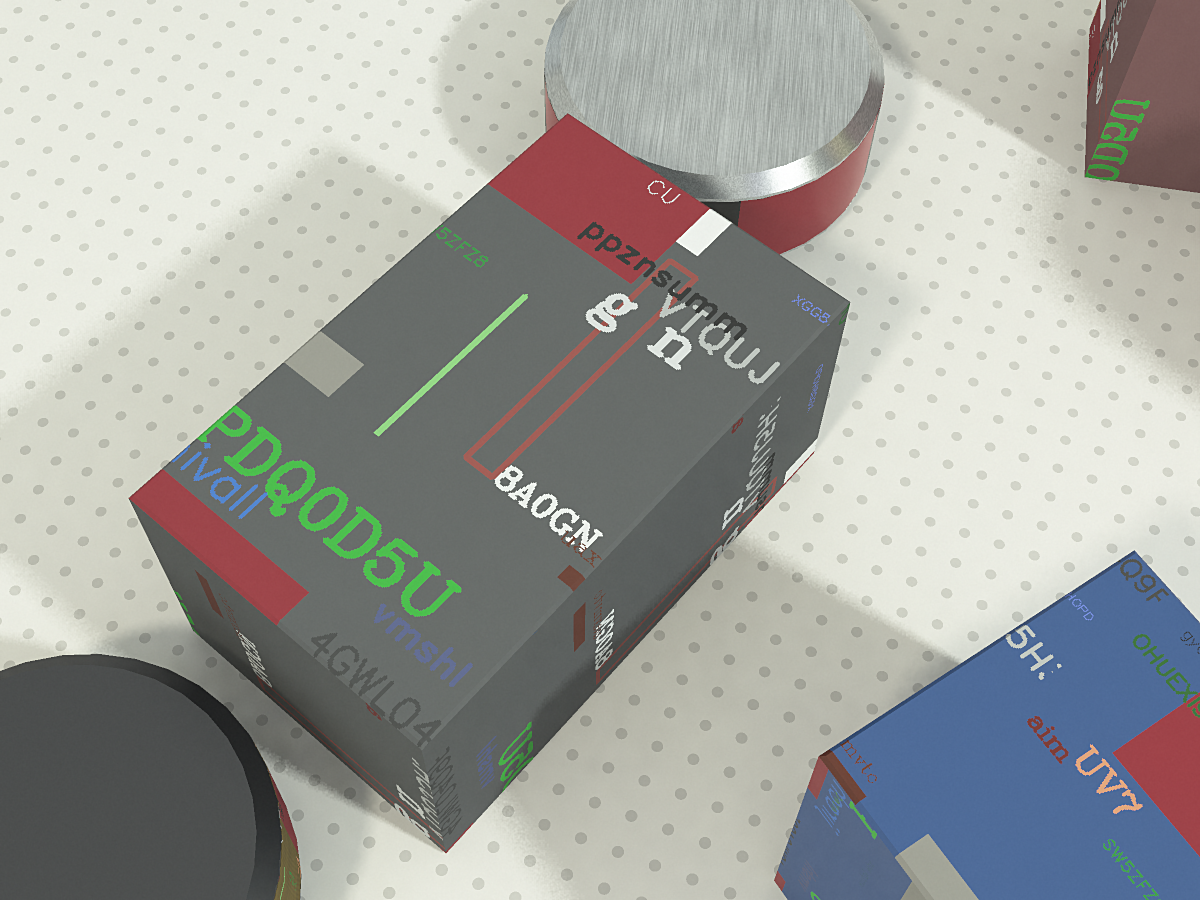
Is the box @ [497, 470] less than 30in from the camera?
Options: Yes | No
Yes
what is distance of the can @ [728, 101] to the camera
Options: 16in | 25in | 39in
16in
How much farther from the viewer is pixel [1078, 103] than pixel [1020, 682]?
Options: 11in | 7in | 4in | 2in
7in
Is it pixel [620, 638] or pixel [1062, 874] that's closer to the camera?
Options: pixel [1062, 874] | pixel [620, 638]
pixel [1062, 874]
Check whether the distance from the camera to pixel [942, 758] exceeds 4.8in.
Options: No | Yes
Yes
